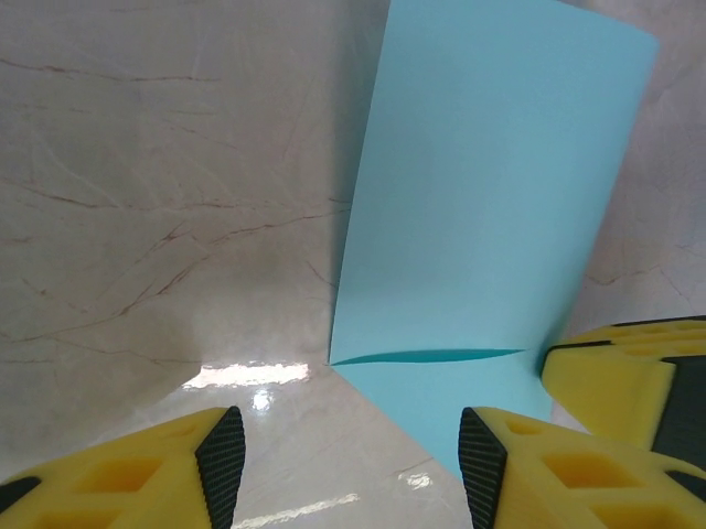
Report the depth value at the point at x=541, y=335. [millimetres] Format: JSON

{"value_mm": 179}

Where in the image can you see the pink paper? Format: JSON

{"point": null}

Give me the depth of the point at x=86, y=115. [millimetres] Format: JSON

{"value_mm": 80}

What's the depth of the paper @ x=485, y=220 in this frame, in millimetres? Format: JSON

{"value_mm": 144}

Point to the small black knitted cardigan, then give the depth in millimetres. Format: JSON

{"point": null, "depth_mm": null}

